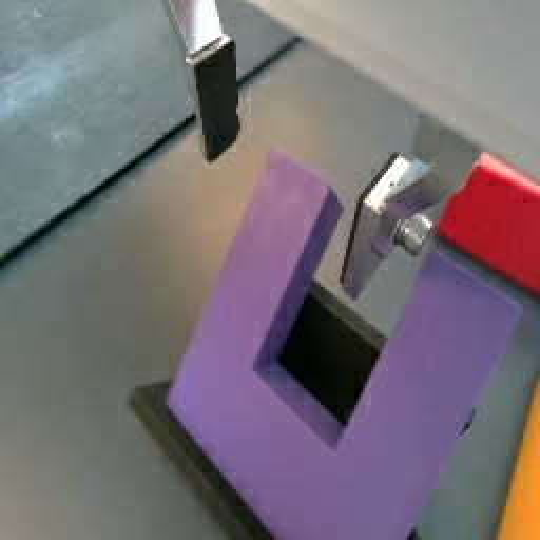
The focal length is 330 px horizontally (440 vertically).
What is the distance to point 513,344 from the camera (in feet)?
0.66

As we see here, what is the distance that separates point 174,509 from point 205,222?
0.483 ft

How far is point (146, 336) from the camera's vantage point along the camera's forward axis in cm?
20.3

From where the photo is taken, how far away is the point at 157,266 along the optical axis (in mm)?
230

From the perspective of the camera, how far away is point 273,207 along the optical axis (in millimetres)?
137

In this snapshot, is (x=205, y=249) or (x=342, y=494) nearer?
(x=342, y=494)

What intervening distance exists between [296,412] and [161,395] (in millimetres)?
67

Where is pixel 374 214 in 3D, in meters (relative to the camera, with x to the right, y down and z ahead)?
(0.037, -0.014, 0.110)

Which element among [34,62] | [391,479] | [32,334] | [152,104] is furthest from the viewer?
[152,104]

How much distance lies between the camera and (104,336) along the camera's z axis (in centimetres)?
20.3

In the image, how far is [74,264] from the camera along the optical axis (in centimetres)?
23.0

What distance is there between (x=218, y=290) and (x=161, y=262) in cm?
10.2

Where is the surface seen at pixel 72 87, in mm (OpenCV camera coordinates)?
(-150, -107, 255)

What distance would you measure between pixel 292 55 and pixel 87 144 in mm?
241

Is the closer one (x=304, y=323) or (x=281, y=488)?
(x=281, y=488)

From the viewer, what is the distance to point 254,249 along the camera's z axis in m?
0.14

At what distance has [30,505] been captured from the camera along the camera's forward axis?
158 millimetres

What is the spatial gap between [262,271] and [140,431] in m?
0.10

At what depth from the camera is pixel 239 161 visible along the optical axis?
0.29 meters

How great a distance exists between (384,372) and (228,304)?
65mm

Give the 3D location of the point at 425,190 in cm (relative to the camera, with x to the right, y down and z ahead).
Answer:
(4.8, -1.8, 9.7)

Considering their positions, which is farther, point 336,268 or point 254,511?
point 336,268

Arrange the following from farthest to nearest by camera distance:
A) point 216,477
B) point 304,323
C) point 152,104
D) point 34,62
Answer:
point 152,104 → point 34,62 → point 304,323 → point 216,477
